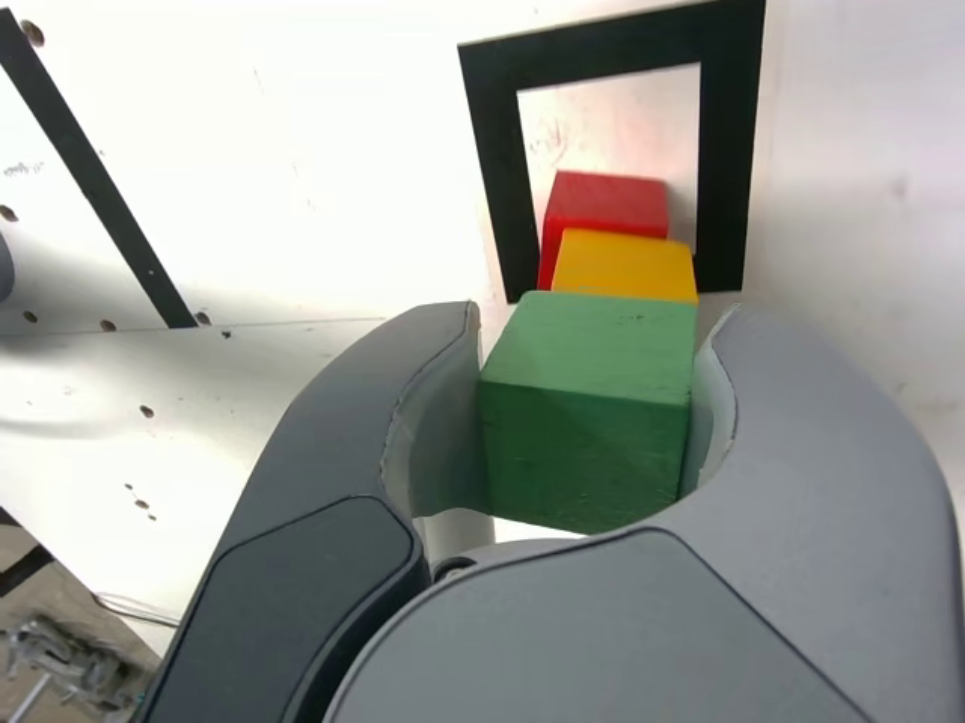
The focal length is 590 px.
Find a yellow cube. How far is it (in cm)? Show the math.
Location: (605, 264)
Opposite edges: (558, 258), (693, 272)
Apparent size = sqrt((693 - 558)**2 + (272 - 258)**2) = 136 px
Physical size ~ 3.9 cm
Depth = focal length * physical size / apparent size = 590 * 3.9 / 136 = 16.9 cm
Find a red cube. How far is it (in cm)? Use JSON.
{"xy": [621, 204], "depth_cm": 20.1}
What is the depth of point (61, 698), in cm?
302.6
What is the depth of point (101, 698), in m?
3.046
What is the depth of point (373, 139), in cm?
22.9
